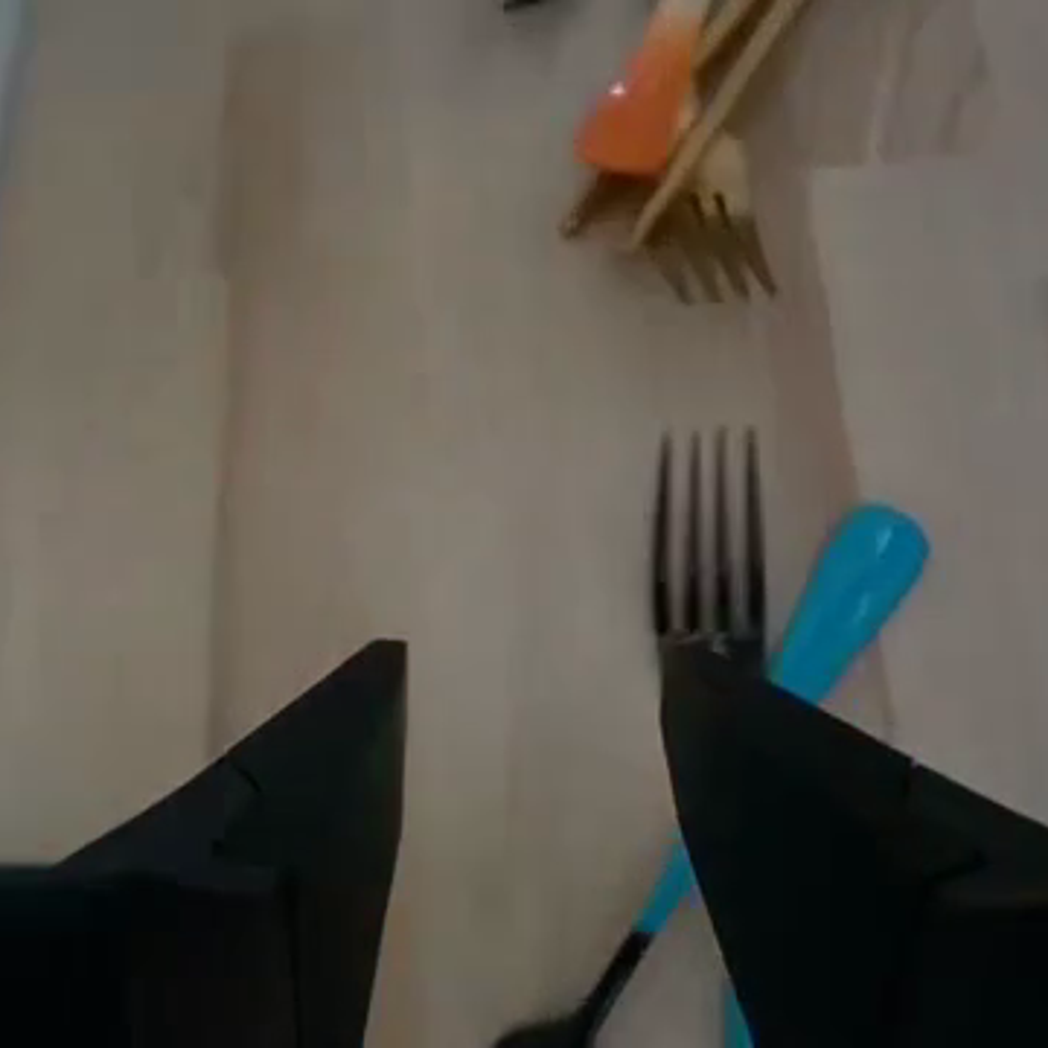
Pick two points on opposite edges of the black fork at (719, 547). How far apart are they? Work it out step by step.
True size ≈ 2.3 cm
Edges: (653, 547), (764, 547)
Apparent size = 764 - 653 = 111 px
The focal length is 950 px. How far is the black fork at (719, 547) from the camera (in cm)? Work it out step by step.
Depth = focal length * true size / apparent size = 950 * 2.3 / 111 = 19.7 cm
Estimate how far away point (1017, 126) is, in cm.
21.8
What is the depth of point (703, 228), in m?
0.218
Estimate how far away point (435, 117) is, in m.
0.236
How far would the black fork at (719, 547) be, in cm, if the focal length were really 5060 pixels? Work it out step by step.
Depth = focal length * true size / apparent size = 5060 * 2.3 / 111 = 104.8 cm
